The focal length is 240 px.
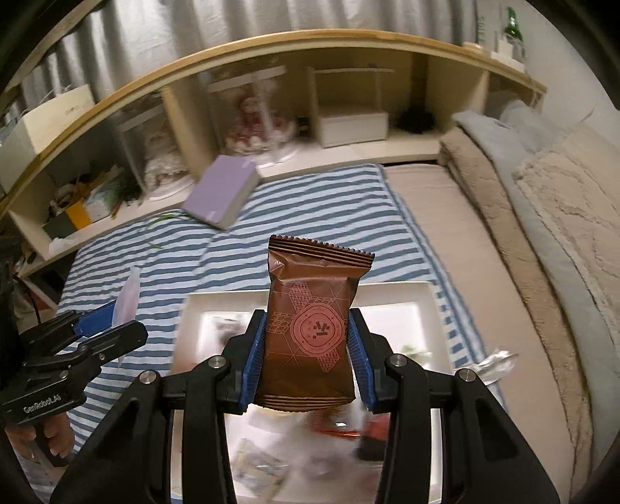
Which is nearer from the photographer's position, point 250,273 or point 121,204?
point 250,273

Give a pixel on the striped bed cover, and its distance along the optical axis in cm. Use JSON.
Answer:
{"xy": [310, 202], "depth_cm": 41.5}

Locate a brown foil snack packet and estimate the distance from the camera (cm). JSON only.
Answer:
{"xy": [312, 330], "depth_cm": 10.3}

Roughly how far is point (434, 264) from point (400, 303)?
9.4cm

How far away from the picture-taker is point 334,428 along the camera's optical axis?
19.9 cm

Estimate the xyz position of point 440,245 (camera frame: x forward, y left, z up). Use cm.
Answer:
(36.2, -22.7, 1.6)

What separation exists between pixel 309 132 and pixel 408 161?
10.32 inches

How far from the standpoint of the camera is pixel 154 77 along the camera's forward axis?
0.841 ft

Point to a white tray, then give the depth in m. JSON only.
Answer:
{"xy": [388, 291], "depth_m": 0.283}

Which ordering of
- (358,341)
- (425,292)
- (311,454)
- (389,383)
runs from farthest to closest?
(425,292), (311,454), (358,341), (389,383)

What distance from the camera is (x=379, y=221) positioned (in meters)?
0.38

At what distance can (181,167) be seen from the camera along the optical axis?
472 mm

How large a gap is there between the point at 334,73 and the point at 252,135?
24.0 centimetres

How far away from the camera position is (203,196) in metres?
0.40

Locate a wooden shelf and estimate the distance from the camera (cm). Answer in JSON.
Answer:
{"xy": [271, 50], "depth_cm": 28.0}

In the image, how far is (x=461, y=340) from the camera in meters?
0.26

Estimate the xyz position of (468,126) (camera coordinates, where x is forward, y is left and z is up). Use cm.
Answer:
(37.5, -35.2, 27.7)

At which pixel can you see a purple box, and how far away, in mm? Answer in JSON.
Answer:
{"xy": [221, 192], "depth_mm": 401}

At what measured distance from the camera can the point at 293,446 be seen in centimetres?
20.3

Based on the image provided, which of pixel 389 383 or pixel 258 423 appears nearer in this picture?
pixel 389 383

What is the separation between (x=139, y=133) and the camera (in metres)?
0.39

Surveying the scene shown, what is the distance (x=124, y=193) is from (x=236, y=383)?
72.5 centimetres
